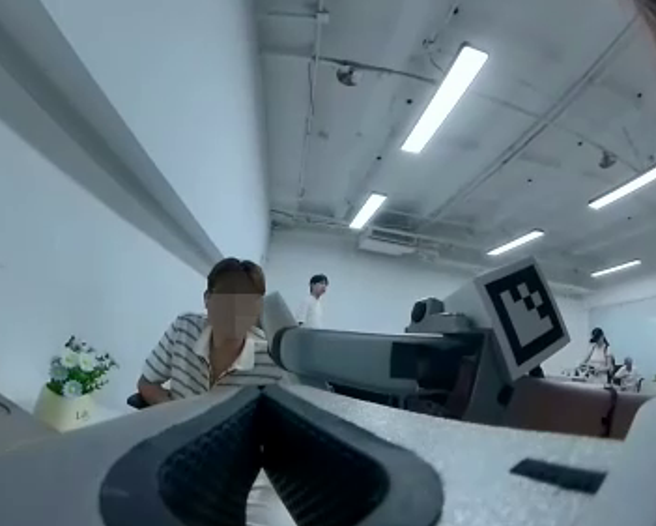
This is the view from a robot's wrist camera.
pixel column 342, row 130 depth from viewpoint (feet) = 10.4
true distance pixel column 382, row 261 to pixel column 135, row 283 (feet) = 15.5
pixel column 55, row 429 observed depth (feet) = 0.9
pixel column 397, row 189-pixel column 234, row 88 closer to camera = pixel column 234, row 88
